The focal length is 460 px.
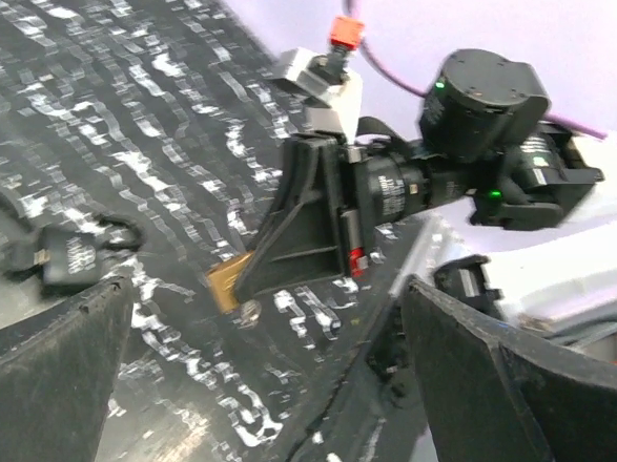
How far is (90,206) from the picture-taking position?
17.20 inches

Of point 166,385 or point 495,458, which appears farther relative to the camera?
point 166,385

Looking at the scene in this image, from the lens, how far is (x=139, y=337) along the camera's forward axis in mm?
402

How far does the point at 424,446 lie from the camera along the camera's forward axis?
55.3cm

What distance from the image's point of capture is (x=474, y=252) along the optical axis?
34.00 inches

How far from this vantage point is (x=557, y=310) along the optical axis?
0.838 metres

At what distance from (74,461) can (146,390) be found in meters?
0.306

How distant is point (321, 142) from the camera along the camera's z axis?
30.0 centimetres

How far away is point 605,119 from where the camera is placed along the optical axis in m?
0.665

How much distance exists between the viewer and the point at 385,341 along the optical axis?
595 mm

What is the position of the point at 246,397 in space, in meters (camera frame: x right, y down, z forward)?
(-0.061, 0.163, 0.441)

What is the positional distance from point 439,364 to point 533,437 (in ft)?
0.134

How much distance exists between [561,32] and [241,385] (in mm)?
616

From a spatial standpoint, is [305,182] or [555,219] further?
[555,219]

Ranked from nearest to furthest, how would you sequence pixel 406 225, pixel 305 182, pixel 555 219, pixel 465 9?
pixel 305 182 < pixel 555 219 < pixel 465 9 < pixel 406 225

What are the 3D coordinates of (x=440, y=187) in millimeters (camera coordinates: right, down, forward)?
(97, -32, 343)

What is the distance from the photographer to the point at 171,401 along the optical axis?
39.2 cm

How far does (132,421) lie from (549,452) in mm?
364

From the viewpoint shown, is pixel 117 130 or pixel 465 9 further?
pixel 465 9

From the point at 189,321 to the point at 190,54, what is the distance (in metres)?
0.419

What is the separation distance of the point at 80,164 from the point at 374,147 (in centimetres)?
30.6

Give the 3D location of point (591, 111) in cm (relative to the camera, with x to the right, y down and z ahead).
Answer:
(39.7, -16.8, 66.9)

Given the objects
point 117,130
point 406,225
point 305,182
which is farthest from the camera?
point 406,225
